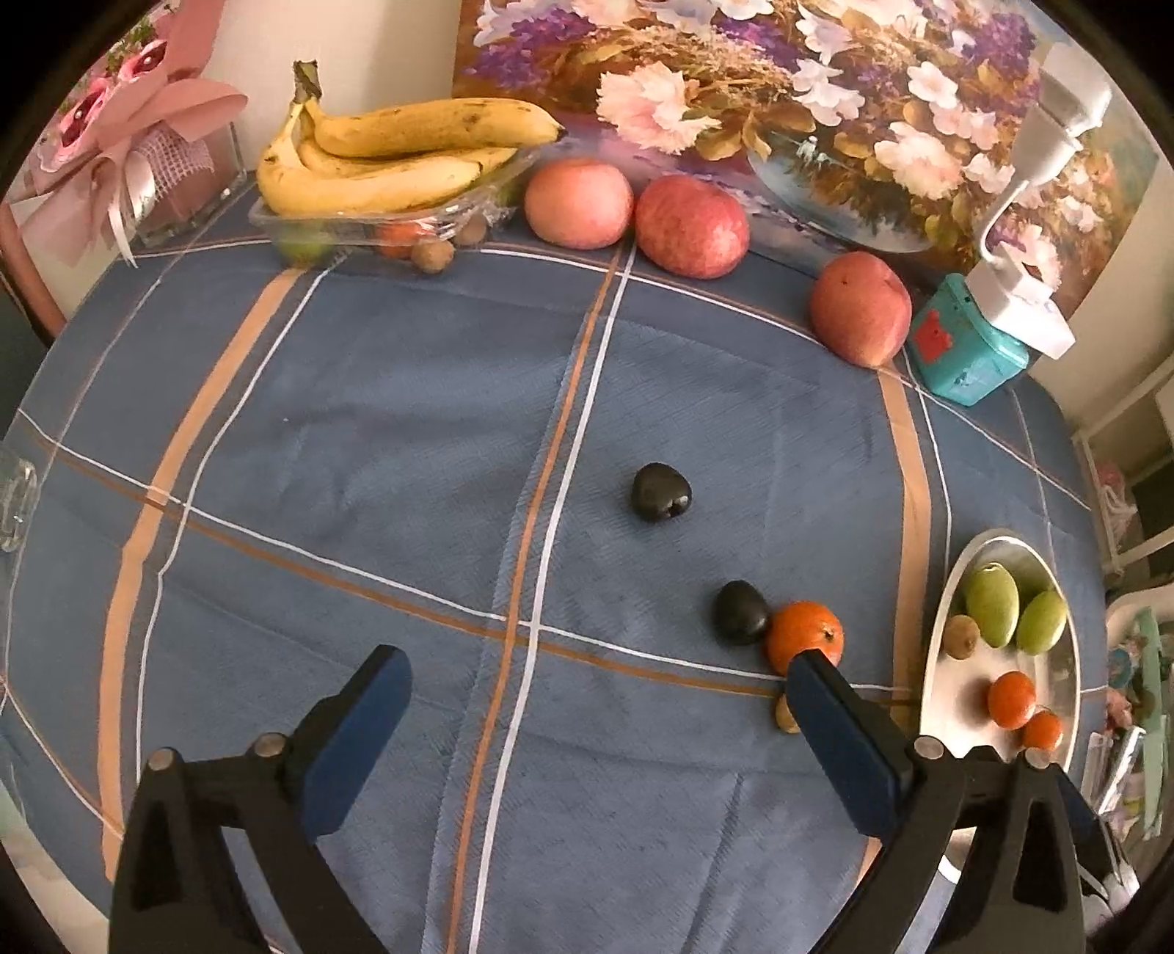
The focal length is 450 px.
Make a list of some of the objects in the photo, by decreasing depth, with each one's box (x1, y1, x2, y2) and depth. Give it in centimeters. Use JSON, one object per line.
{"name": "red apple", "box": [635, 174, 750, 279], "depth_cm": 22.5}
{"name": "red apple", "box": [524, 158, 634, 250], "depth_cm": 22.4}
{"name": "red apple", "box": [810, 251, 912, 368], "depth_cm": 22.1}
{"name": "green fruit", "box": [275, 241, 334, 267], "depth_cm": 21.6}
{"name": "clear plastic container", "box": [249, 149, 540, 271], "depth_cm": 20.4}
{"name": "black plum", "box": [630, 462, 692, 522], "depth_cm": 18.8}
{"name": "yellow banana", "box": [257, 102, 481, 216], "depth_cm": 18.3}
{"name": "black plum", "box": [711, 580, 771, 645], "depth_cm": 16.9}

